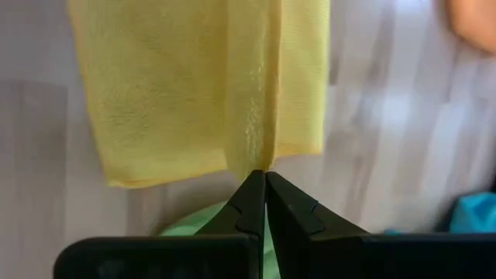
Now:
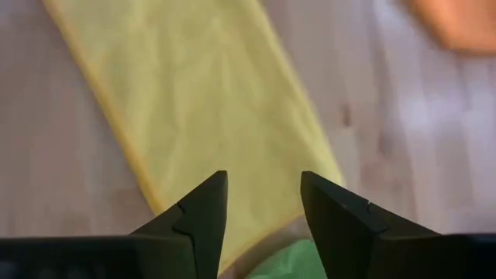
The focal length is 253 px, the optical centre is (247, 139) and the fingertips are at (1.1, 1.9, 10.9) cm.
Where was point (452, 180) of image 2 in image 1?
[407, 169]
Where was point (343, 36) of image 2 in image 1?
out of view
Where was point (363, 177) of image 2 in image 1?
[329, 142]
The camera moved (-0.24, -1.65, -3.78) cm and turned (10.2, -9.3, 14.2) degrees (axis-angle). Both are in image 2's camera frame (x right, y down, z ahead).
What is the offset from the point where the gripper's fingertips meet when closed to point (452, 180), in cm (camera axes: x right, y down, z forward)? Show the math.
In image 1: (407, 169)
Lens distortion: small
With the camera's turn undone = (407, 169) rotated by (-10.2, 9.3, -14.2) degrees = (486, 170)
Shift in x = 486 - 452 = 34 px
Pixels from centre = 486 - 247 = 239 px
Depth = (focal length * move right - pixels from centre * move ahead) / shift = (253 * (-0.24) - 239 * (-3.78)) / 34 = (-60.72 - (-903.42)) / 34 = 842.7 / 34 = 24.8 cm
Right of the camera: about 20.4 cm
Down from the camera: about 4.1 cm
From the fingertips = (right, down, depth) - fingertips = (20.4, 4.1, 24.8) - (1.1, 1.9, 10.9) = (19.3, 2.2, 13.9) cm
Between the fingers? no
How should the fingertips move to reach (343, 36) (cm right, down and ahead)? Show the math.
In image 1: out of view, so can't triangulate
Estimated depth: about 22.9 cm
Right of the camera: about 8.8 cm
Down from the camera: about -9.5 cm
From the fingertips = (right, down, depth) - fingertips = (8.8, -9.5, 22.9) - (1.1, 1.9, 10.9) = (7.7, -11.4, 12.0) cm
Between the fingers? no
